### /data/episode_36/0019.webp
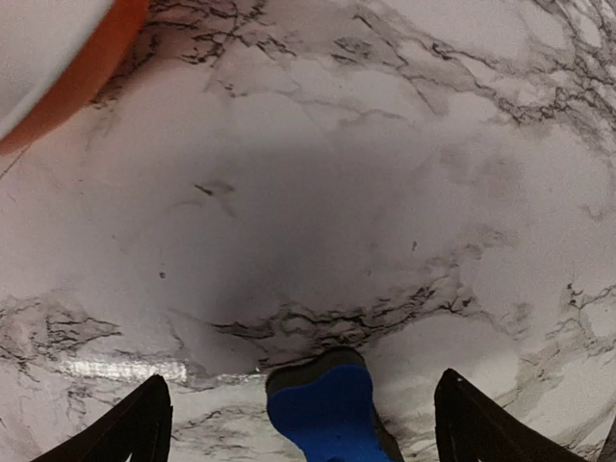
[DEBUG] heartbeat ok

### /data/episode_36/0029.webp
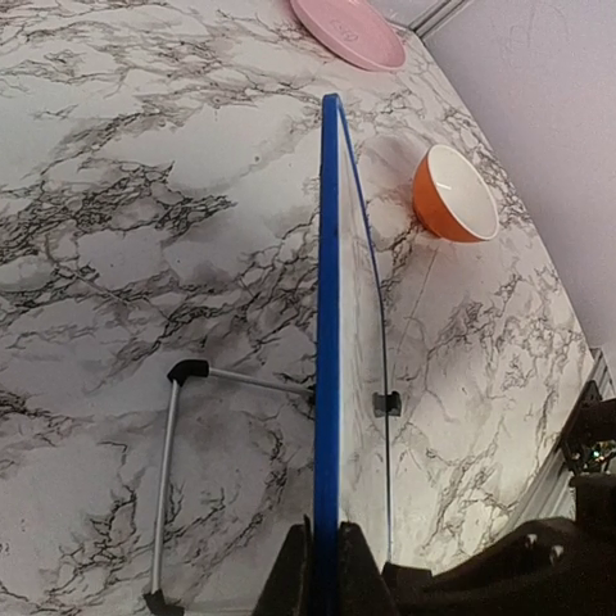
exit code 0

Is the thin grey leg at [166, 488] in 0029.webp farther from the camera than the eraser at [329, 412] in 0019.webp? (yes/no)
Yes
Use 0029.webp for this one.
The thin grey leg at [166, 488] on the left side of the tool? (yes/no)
Yes
